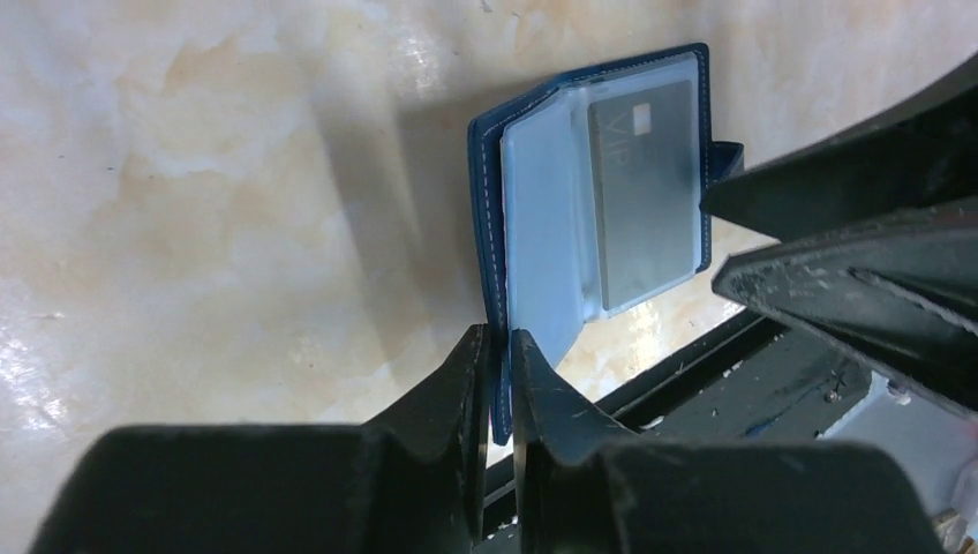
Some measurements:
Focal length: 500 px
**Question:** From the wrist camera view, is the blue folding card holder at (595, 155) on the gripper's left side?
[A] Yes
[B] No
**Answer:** [B] No

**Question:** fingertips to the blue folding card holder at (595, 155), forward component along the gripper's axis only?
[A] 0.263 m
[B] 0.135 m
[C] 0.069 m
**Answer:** [C] 0.069 m

